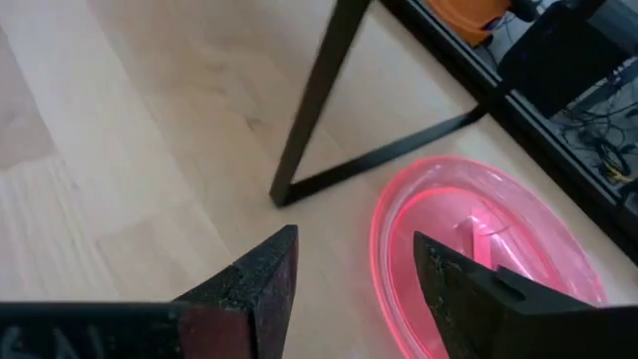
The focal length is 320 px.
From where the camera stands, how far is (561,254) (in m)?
0.221

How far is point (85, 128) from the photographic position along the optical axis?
160 millimetres

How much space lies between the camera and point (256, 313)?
0.064m

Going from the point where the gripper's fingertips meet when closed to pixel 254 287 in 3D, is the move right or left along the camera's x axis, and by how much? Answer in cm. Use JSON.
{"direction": "left", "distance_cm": 2.4}

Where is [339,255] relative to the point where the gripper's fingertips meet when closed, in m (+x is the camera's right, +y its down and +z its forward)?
(0.000, 0.021, 0.061)

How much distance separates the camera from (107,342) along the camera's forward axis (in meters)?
0.037

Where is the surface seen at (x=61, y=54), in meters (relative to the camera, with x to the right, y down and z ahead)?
(-0.143, -0.070, 0.177)

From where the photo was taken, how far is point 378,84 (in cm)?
25.3

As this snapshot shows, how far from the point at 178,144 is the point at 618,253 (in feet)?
1.052

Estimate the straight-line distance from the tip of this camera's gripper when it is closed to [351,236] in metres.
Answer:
0.070

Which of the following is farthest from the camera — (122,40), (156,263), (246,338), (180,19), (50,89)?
(180,19)

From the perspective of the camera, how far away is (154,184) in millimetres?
157

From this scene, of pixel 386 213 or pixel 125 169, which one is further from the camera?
pixel 386 213

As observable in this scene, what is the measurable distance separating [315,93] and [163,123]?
10.9cm

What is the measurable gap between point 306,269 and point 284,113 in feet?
0.331

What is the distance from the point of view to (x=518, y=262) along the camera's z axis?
0.207 m

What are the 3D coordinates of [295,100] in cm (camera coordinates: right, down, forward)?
(-1.7, -5.4, 21.6)

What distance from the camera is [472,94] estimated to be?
0.290 meters

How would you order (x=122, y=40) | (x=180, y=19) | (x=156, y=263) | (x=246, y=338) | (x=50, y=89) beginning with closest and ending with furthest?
(x=246, y=338) → (x=156, y=263) → (x=50, y=89) → (x=122, y=40) → (x=180, y=19)

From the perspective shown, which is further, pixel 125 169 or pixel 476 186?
pixel 476 186

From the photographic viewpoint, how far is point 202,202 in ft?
0.528

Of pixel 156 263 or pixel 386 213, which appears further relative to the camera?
pixel 386 213

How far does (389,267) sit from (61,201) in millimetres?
159

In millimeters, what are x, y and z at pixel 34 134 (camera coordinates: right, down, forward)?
(-136, -22, 151)

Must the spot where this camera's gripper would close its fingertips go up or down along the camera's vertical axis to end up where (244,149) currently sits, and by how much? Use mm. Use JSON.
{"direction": "up", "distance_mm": 37}

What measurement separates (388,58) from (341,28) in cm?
20.5

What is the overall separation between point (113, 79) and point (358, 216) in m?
0.159
